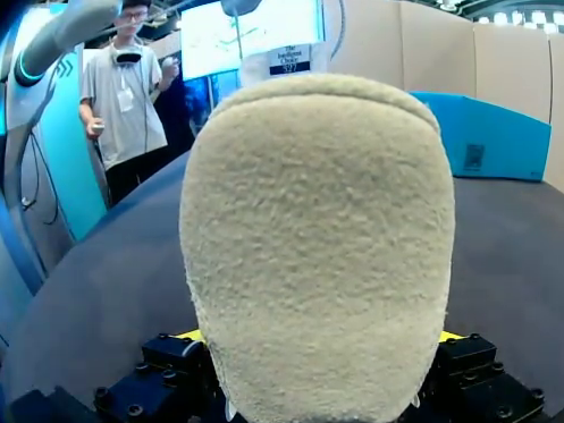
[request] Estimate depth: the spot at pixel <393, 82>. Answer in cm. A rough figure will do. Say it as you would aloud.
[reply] one hundred sixty-four centimetres
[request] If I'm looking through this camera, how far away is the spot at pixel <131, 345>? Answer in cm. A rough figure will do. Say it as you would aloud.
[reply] thirteen centimetres
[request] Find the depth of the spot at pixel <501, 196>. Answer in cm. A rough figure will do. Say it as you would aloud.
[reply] twenty-five centimetres
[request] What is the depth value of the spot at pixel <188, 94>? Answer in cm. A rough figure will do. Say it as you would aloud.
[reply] one hundred eighty-four centimetres
